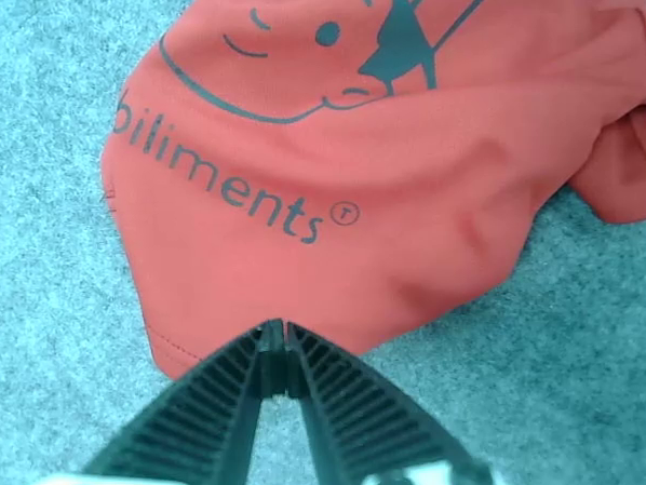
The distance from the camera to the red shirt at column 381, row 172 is 17.5cm.
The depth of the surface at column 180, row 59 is 18.0cm.
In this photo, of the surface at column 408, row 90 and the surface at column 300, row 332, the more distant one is the surface at column 408, row 90.
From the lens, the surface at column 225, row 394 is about 9.9cm away.
